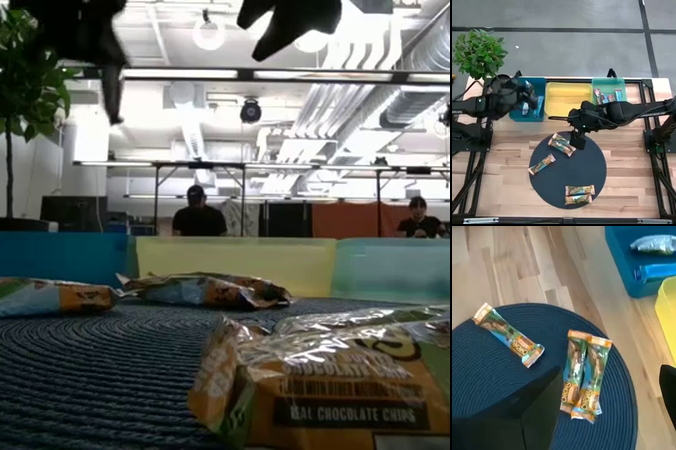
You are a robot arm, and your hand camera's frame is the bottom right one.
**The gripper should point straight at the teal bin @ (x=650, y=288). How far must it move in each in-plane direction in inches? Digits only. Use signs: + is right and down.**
[3.6, -0.5]

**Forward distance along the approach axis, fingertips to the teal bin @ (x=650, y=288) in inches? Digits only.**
10.7

